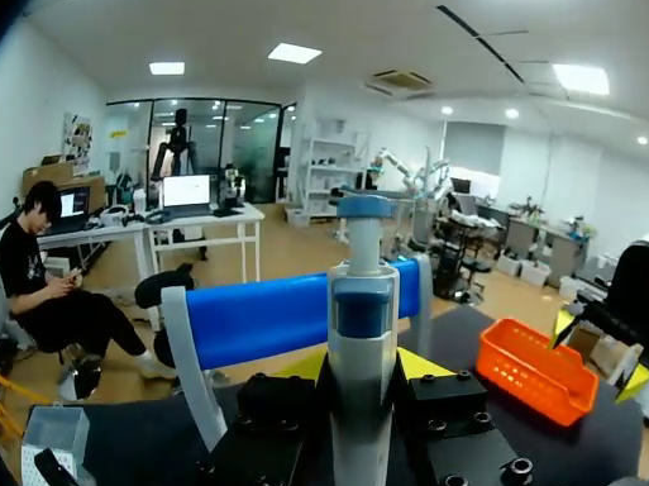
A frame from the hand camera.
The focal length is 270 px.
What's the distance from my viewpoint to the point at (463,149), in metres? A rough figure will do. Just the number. 5.3
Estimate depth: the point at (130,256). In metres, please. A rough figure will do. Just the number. 2.6
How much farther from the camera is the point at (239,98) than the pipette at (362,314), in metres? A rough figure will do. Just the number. 4.7
